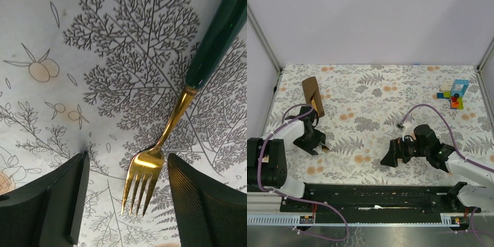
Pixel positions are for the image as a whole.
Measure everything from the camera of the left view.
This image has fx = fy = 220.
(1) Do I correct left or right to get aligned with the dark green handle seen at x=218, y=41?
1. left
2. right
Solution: 2
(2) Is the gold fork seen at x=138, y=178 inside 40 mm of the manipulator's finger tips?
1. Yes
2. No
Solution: 1
